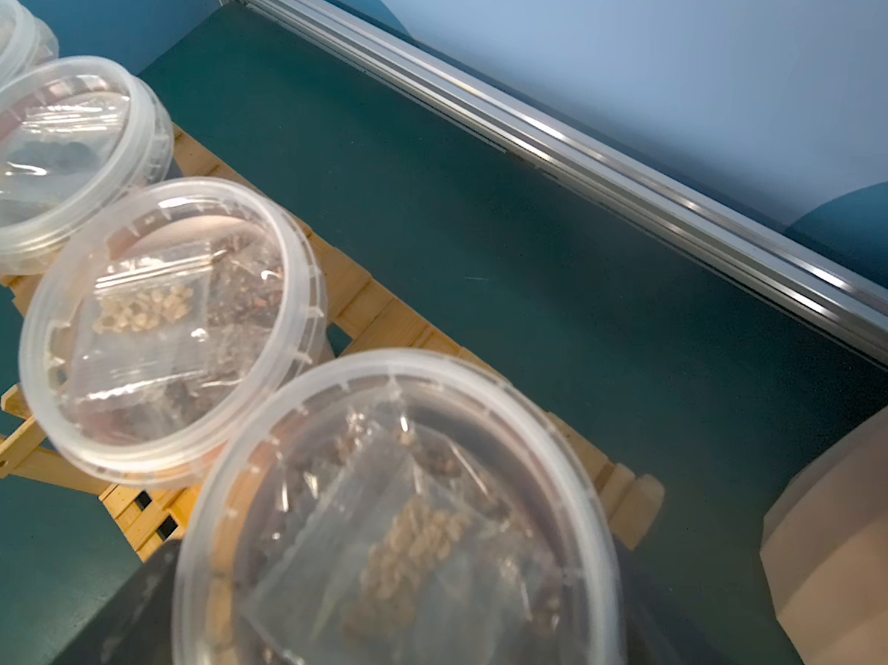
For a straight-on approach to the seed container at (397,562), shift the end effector zero centimetres to the right and one centimetre up.
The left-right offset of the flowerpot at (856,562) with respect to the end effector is twenty-three centimetres to the right.
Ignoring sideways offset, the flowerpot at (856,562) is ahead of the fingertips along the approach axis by ten centimetres.
